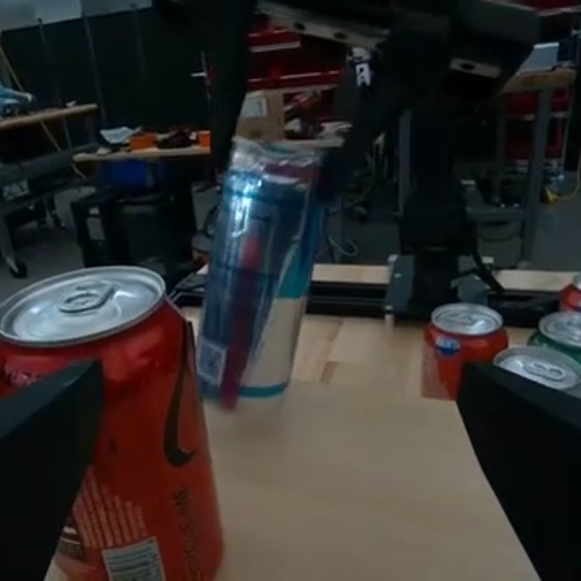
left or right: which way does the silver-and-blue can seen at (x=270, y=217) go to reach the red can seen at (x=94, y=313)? left
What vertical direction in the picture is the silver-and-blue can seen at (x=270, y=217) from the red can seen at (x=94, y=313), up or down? up
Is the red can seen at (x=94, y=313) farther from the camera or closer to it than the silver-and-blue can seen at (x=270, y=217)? closer
